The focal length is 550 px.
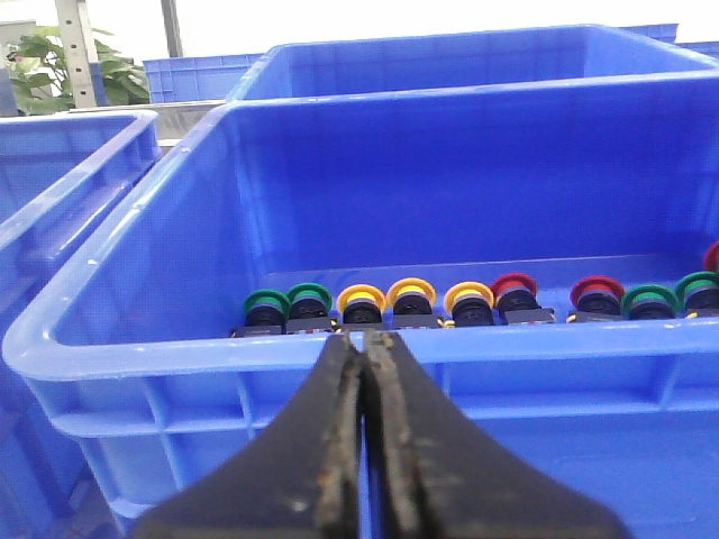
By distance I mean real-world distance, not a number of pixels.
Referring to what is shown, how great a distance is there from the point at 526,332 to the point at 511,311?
0.235m

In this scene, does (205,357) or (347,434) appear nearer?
(347,434)

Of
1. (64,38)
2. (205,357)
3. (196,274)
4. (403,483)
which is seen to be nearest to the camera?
(403,483)

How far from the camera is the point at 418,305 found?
16.10 inches

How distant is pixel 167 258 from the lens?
30.1 cm

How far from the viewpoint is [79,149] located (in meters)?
0.461

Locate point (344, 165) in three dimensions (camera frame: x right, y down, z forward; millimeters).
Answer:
(-13, -66, 460)

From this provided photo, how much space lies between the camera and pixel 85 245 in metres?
0.241

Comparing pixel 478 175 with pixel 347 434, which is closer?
pixel 347 434

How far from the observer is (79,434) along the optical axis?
0.612 feet

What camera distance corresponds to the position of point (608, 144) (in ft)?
1.494

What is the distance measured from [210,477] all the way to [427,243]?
17.33 inches

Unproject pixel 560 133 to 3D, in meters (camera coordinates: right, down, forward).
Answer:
(0.162, -0.090, 0.449)

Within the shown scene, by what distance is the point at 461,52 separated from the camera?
0.731m

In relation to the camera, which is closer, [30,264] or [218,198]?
[30,264]

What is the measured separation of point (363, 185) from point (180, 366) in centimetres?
31.8

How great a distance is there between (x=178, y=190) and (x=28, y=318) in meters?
0.143

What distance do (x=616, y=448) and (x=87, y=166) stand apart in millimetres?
319

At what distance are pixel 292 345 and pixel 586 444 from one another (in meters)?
0.111

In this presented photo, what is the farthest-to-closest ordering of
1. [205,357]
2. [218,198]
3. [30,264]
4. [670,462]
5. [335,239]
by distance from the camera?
[335,239] → [218,198] → [30,264] → [670,462] → [205,357]

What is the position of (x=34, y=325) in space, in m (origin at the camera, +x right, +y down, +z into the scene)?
(-0.112, 0.028, 0.192)

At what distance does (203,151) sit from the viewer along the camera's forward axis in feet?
1.232

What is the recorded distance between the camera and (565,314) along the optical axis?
44.0 centimetres
